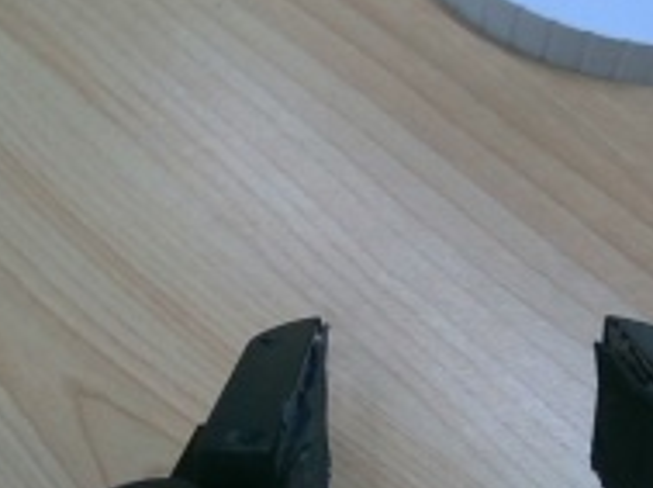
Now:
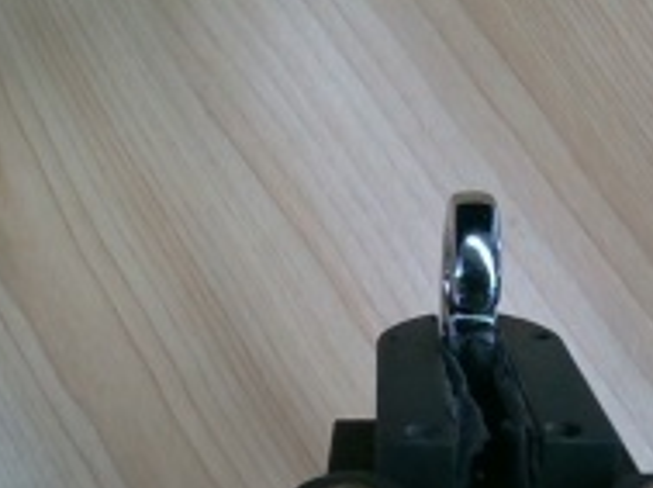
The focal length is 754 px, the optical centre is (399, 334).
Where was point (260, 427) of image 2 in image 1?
[23, 201]
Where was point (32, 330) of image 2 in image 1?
out of view
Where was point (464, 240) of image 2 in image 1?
moved
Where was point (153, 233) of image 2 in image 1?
out of view
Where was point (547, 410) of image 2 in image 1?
on the gripper
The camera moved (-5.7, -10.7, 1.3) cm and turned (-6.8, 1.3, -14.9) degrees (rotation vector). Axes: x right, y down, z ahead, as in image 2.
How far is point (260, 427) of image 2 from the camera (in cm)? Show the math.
In image 1: (23, 201)
Lens distortion: small
Without the rotation = (23, 201) rotated by (6.8, -1.3, 14.9) degrees = (49, 5)
Shift in y = 5 - 427 = -422 px
Pixels from centre = 5 - 334 = -329 px
Depth = (focal length * move down - pixels from centre * move ahead) / shift = (754 * (-10.7) - (-329) * 1.3) / (-422) = (-8067.8 - (-427.7)) / (-422) = -7640.1 / (-422) = 18.1 cm
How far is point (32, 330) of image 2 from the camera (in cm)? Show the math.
In image 1: out of view, so can't triangulate
Estimated depth ~ 18.1 cm
